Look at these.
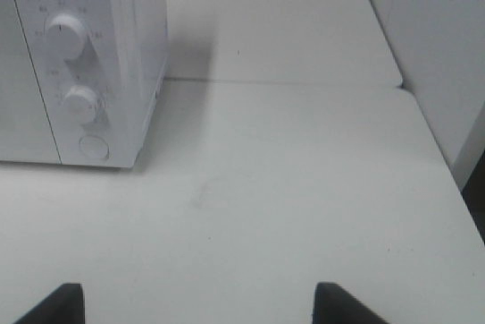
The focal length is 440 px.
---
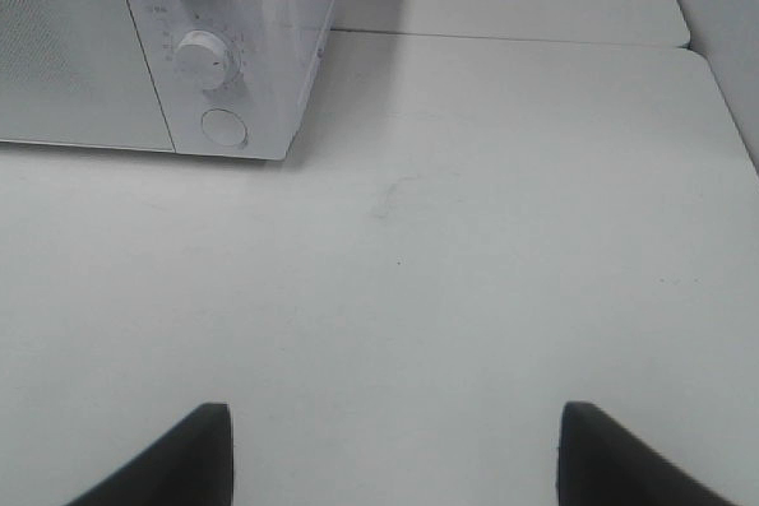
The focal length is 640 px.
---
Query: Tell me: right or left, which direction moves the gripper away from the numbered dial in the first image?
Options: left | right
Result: right
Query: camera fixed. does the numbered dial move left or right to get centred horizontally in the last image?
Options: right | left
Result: right
